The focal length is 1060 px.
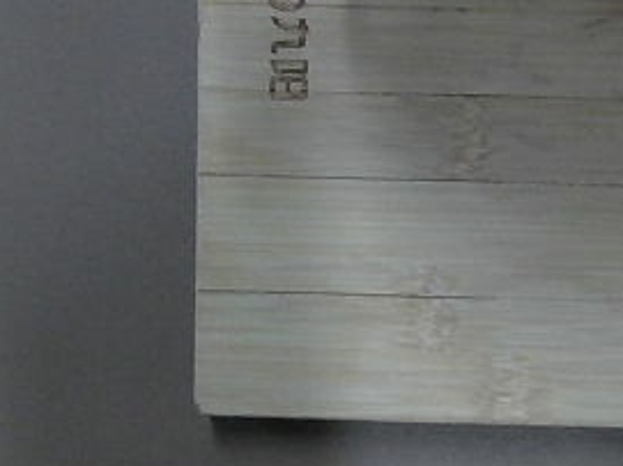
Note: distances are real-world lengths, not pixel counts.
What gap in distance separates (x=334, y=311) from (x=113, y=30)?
0.100 metres

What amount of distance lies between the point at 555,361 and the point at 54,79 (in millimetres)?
159

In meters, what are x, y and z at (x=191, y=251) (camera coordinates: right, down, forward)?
(-0.033, 0.005, 0.305)

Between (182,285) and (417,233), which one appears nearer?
(417,233)

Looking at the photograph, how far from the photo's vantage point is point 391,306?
28.2 cm

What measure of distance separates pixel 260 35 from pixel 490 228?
0.259 ft

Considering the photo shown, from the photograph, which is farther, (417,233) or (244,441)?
(244,441)

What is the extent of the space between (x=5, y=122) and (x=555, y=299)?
0.526 ft

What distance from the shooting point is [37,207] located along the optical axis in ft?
1.025

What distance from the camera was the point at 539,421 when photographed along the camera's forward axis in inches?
10.92

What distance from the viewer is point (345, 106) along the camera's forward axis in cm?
28.2

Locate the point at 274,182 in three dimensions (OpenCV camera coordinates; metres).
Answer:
(-0.009, -0.013, 0.286)

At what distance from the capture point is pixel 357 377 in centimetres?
28.5

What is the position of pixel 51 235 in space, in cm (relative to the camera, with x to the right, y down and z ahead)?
(-7.2, 0.1, 31.2)

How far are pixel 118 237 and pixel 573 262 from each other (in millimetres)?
127

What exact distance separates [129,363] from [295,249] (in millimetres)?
61

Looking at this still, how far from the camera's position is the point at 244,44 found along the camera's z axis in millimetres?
286

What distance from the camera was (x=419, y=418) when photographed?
28.3 centimetres

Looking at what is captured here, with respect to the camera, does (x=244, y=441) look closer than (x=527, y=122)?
No

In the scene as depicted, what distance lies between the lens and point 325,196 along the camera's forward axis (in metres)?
0.284

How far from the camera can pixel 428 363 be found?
281mm
